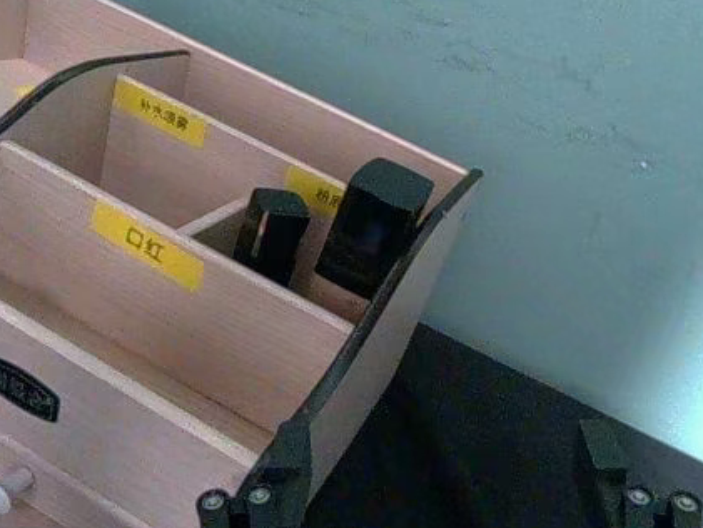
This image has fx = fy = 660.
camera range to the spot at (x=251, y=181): 0.293m
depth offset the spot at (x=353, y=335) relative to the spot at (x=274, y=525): 0.084m
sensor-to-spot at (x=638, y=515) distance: 0.130m
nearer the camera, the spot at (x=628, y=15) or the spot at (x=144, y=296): the spot at (x=144, y=296)
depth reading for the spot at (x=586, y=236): 0.390m
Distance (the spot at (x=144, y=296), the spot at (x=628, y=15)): 0.281m
